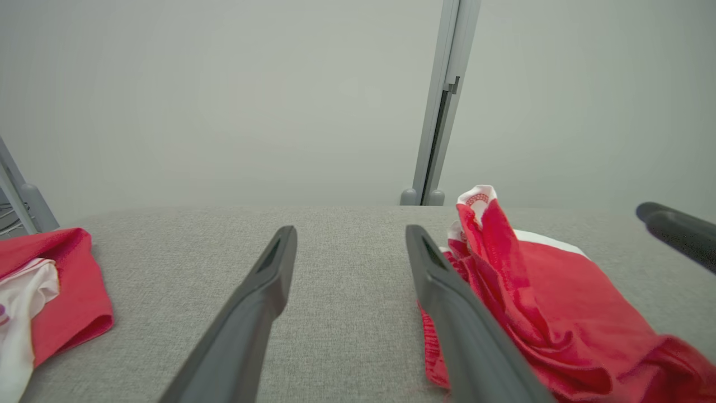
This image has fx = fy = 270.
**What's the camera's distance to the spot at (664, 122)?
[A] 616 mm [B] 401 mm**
A

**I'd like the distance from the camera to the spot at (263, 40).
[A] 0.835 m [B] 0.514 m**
B

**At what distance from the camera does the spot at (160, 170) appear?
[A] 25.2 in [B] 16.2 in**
A

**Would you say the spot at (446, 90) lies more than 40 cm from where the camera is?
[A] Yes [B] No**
A

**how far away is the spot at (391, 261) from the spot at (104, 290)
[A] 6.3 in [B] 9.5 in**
B

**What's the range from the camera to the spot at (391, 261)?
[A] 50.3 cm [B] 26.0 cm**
B

